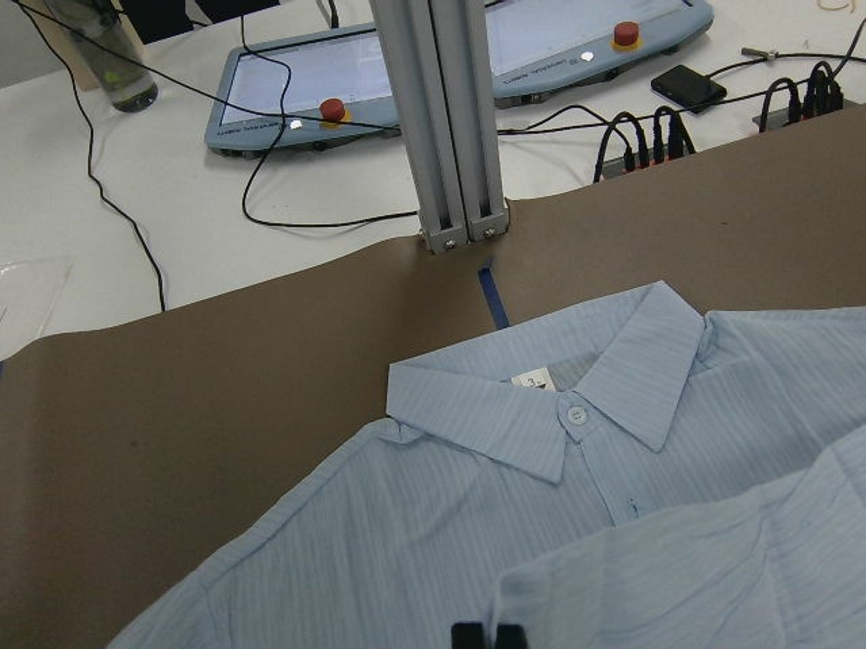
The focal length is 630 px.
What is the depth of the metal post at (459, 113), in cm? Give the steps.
Actual size ~ 6.1 cm
Endpoints: (401, 127), (493, 106)
Apparent size = sqrt((493 - 401)**2 + (127 - 106)**2) = 94 px
Distance = focal length * actual size / apparent size = 630 * 6.1 / 94 = 40.9 cm
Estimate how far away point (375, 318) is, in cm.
47.5
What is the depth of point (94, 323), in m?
0.67
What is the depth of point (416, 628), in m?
0.34
